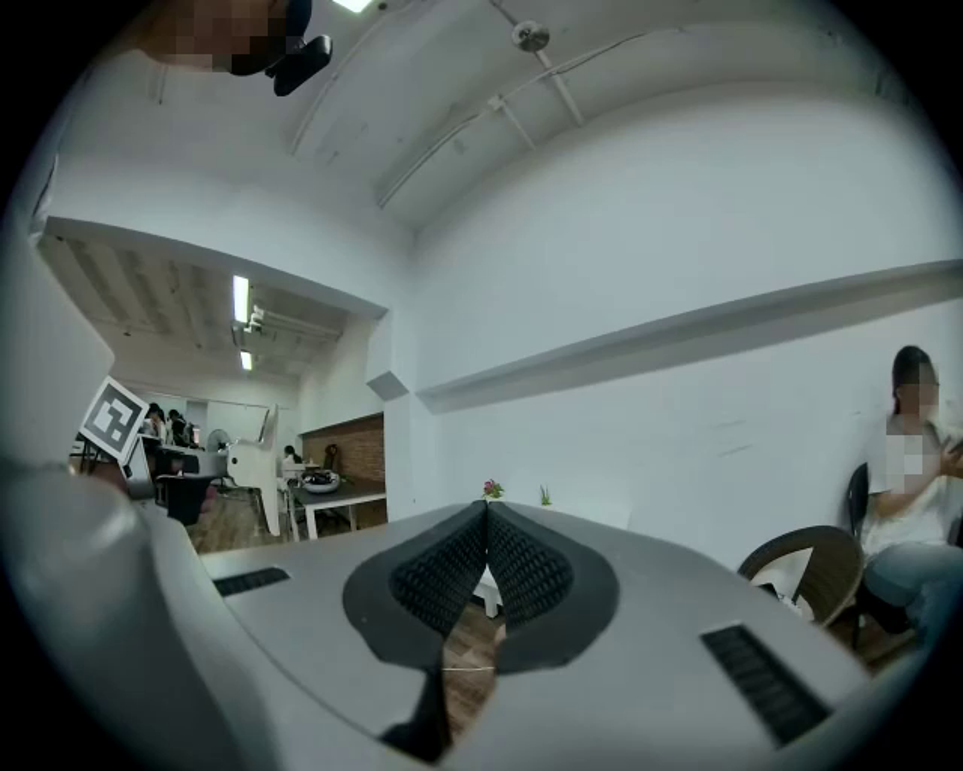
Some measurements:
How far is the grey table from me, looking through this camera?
The depth at the grey table is 162.0 cm.
